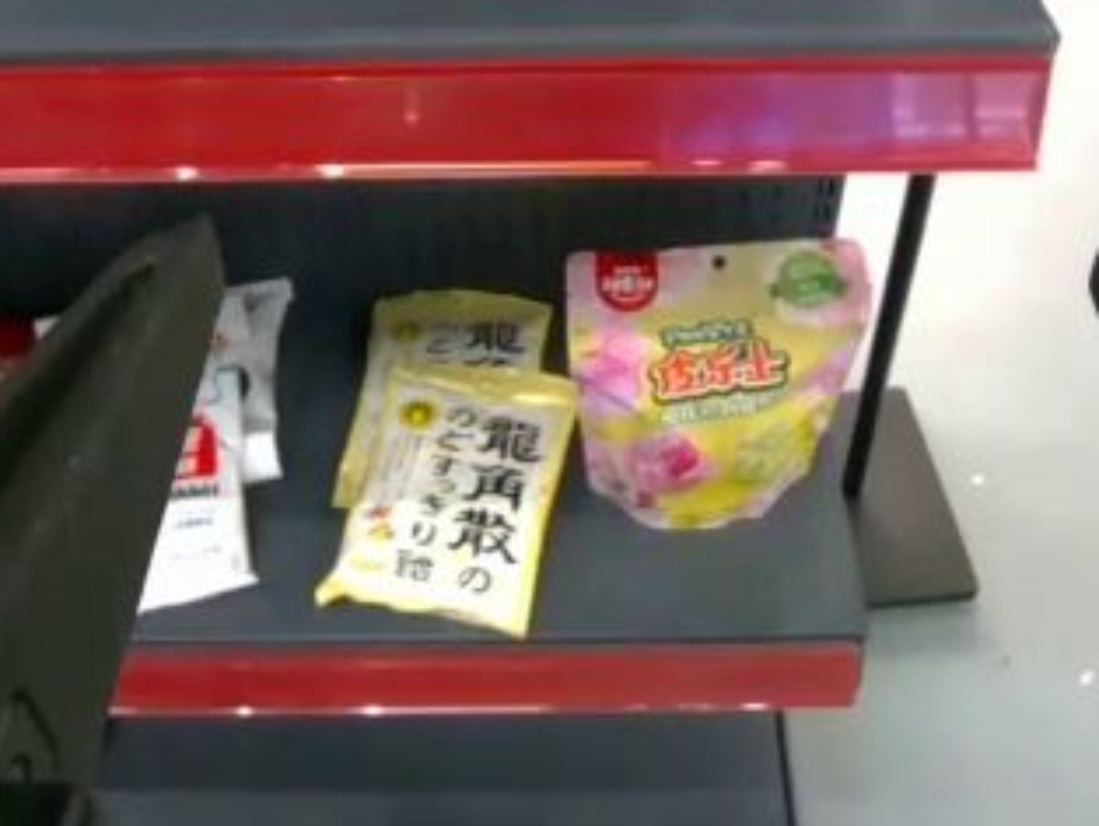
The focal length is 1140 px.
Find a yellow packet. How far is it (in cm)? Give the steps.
Location: (446, 523)
Endpoints: (372, 475), (546, 515)
Span in the image = sqrt((546 - 372)**2 + (515 - 475)**2) = 179 px
Real span ~ 11.8 cm
Distance = focal length * real span / span in the image = 1140 * 11.8 / 179 = 75.2 cm
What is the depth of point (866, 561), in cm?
129.4
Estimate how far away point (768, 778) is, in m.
1.019
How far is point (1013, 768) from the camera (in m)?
1.182
